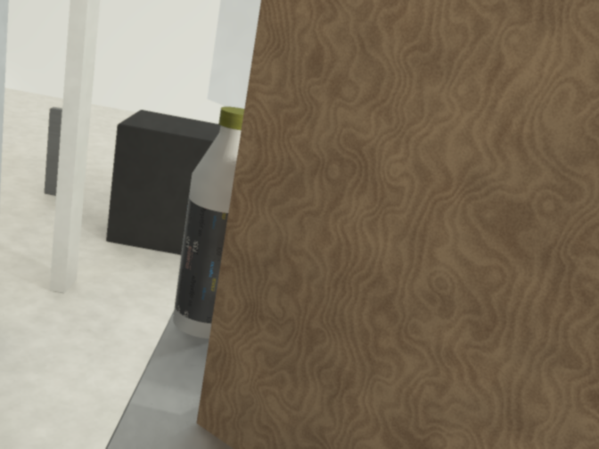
**Question:** distance from camera to the surface at (578, 278)? Answer in cm. Reply in plain English.
**Answer:** I'd say 33.0 cm.

**Question:** What's the range from the camera to the surface at (438, 436)? Answer in cm. Reply in plain English.
**Answer:** Estimated at 39.0 cm.

**Question:** How far away from the viewer does the surface at (343, 225) sit? Answer in cm. Reply in plain English.
**Answer:** Around 40.7 cm.

**Question:** I need to know if the surface at (239, 215) is closer than 96 cm to the camera. (Y/N)
**Answer:** Y

**Question:** Identify the one closer to the camera: the surface at (300, 62) or the surface at (86, 81). Reply in plain English.
**Answer:** The surface at (300, 62).

